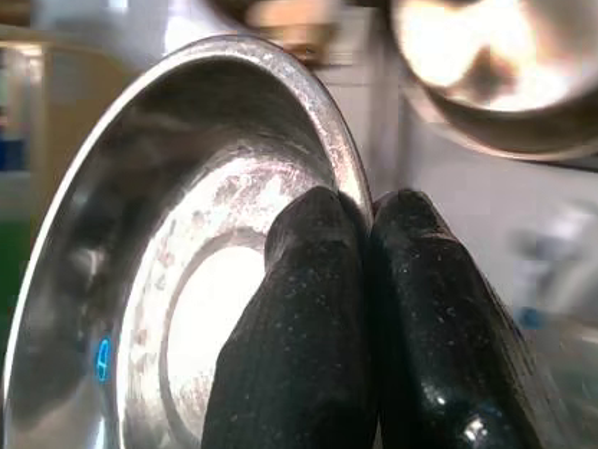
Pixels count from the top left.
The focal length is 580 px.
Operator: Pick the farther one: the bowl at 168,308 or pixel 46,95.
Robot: pixel 46,95
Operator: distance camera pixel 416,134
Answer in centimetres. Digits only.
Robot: 55.8
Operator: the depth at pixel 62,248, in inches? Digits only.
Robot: 7.4
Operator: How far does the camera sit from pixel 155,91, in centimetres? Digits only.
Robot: 16.0
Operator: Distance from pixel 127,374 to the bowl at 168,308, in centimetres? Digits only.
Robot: 2.7
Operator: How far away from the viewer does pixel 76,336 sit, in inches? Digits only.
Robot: 7.6
